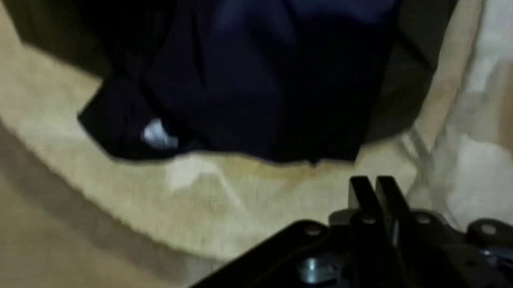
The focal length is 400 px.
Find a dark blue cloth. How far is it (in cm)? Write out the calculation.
Position in the image: (259, 94)
Endpoints: (113, 66), (385, 66)
Apparent size = 385 - 113 = 272 px
Real size ≈ 18.9 cm
Depth = focal length · real size / apparent size = 400 · 18.9 / 272 = 27.8 cm
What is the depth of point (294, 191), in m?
0.340
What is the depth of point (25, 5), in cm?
23.9
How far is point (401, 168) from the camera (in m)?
0.298
